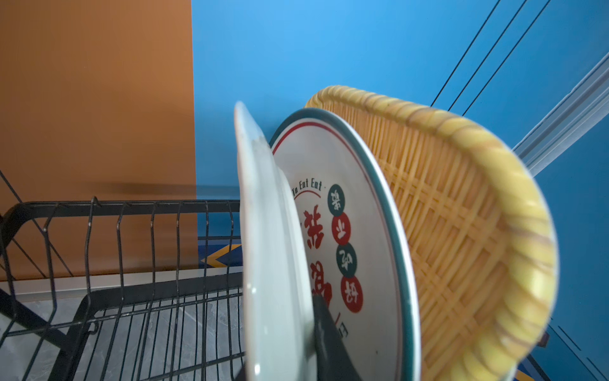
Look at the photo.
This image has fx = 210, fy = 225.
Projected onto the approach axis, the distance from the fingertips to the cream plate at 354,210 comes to 3 cm.
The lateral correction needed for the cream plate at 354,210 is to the right.
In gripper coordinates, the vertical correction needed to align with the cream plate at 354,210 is 3 cm up.
